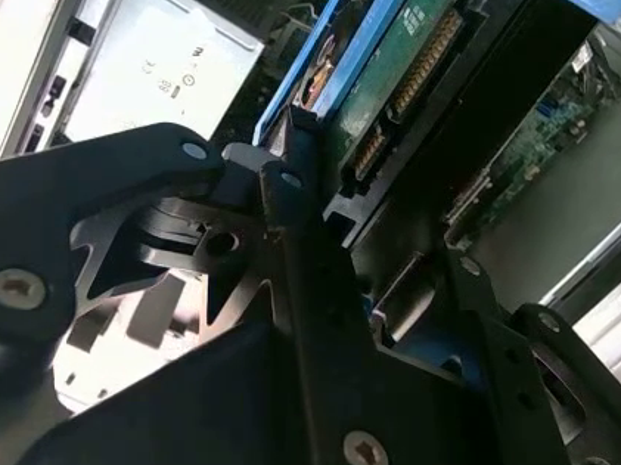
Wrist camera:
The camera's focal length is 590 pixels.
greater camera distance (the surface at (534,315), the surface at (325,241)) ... The surface at (534,315)
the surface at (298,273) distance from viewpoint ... 3 inches
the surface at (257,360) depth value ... 3 inches
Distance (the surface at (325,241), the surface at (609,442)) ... 2 inches
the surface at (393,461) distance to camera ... 3 inches
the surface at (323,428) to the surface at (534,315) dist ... 3 inches
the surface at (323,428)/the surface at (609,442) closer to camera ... The surface at (323,428)
